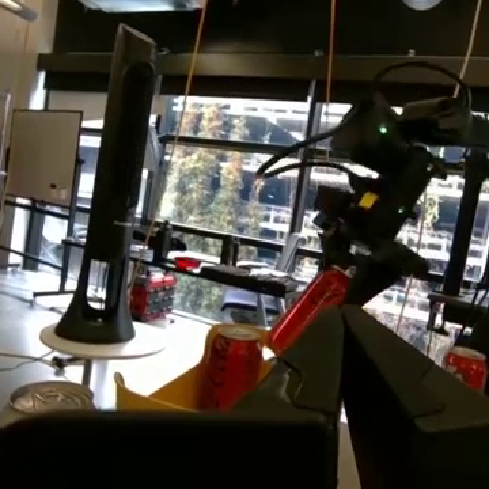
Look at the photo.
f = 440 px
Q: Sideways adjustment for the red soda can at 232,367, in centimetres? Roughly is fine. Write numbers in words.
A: Eight centimetres left.
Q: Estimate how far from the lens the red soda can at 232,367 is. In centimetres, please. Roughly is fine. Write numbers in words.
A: Fifty-two centimetres.
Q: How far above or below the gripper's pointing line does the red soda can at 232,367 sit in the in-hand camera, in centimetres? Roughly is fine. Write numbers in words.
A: Twenty-five centimetres down.
